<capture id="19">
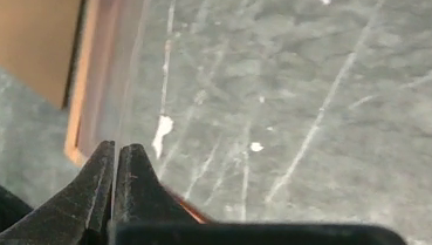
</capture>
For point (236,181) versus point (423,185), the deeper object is point (236,181).
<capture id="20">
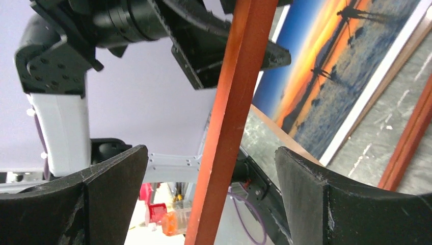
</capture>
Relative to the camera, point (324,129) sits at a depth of 44.6 centimeters.
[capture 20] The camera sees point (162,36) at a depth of 21.1 centimeters.
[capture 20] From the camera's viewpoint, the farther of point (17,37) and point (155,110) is point (155,110).
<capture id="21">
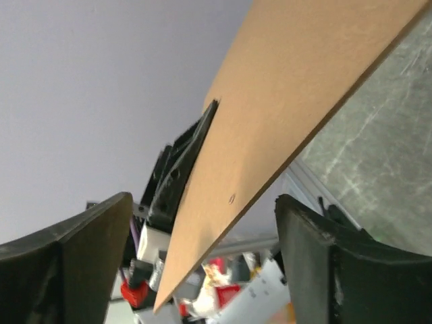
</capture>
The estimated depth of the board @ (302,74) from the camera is 12.3 centimeters.
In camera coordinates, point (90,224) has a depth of 9.9 centimeters.
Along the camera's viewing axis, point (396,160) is 41.8 centimeters out.
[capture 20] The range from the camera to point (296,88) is 51.3 centimeters.
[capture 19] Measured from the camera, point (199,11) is 33.5 centimeters away.
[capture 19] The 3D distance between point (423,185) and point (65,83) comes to 30.5 centimeters.
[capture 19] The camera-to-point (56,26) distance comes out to 44.6 centimeters.
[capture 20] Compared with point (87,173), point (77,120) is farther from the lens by 20.4 centimeters.
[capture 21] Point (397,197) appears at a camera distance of 42.2 centimeters.
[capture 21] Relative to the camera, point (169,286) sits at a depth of 17.7 centimeters.
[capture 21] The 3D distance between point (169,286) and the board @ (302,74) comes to 14.0 centimeters.
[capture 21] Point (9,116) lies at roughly 53.7 centimeters from the camera.
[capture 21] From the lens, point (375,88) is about 44.2 centimeters away.
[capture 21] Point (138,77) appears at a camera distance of 55.3 centimeters.
